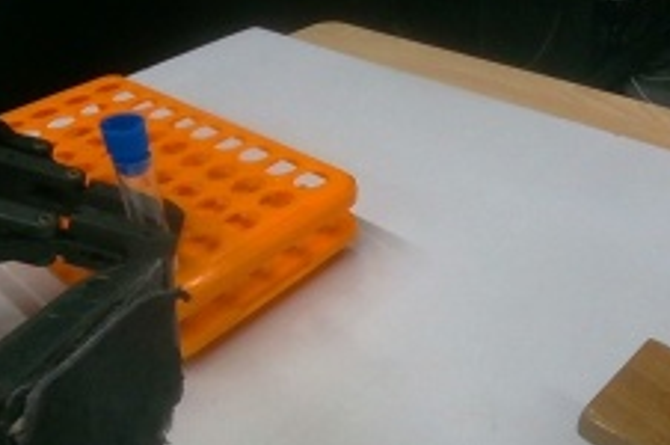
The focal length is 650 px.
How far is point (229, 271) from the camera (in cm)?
27.6
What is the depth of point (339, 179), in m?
0.321
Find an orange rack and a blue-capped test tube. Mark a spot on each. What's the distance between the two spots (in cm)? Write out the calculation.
Orange rack: pixel (265, 200), depth: about 31.5 cm
Blue-capped test tube: pixel (125, 134), depth: about 22.7 cm
Offset across the image: about 3.5 cm
Depth offset = 31.5 - 22.7 = 8.8 cm
Distance = sqrt(offset across the image^2 + depth offset^2) = sqrt(3.5^2 + 8.8^2) = 9.5 cm
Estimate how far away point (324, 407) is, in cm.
27.0
